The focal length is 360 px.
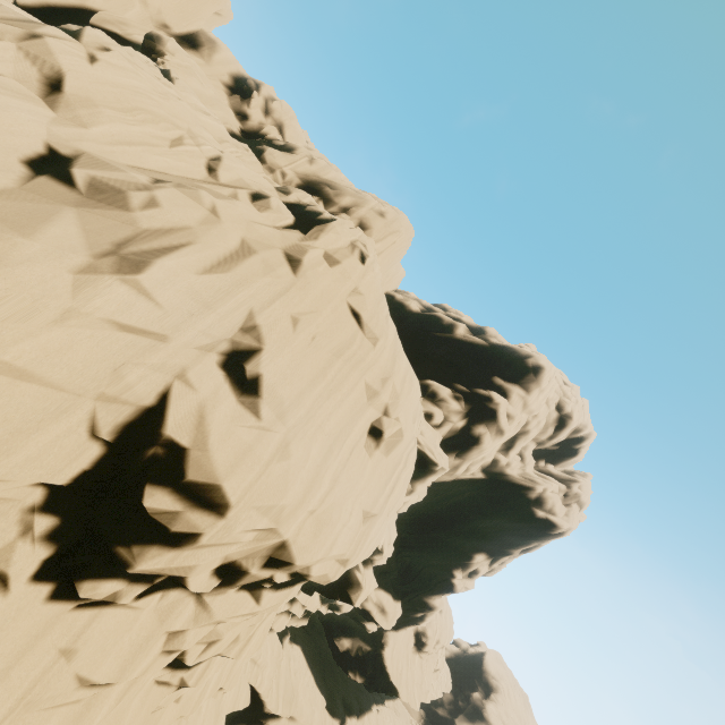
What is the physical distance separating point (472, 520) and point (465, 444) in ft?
37.7

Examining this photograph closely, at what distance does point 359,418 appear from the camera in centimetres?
1266

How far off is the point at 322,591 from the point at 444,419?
44.4 feet

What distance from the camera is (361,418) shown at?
1276 cm

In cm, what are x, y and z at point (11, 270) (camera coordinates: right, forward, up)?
(-566, 585, 149)

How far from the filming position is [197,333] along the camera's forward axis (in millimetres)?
8523

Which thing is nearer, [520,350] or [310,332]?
[310,332]

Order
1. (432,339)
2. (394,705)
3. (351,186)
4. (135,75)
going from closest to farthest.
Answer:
(135,75) < (351,186) < (432,339) < (394,705)

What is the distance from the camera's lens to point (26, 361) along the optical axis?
6.31m

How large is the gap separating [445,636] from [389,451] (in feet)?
152

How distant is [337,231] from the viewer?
14086 mm

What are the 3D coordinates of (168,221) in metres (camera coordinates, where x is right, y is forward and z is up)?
(-4.61, 8.60, 3.35)

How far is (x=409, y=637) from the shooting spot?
142 ft

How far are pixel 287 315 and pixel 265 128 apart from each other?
2429 cm

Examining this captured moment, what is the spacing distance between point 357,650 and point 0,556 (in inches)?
1685

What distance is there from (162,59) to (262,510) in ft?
81.0

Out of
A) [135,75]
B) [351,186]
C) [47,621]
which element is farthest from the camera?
[351,186]

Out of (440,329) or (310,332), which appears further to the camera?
(440,329)

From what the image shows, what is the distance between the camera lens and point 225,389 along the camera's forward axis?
9.29 m

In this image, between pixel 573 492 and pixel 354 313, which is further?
pixel 573 492

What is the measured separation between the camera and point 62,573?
784 cm

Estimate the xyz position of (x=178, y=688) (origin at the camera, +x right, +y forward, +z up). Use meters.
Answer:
(-5.96, 11.74, -10.55)

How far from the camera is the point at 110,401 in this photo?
7.88 metres
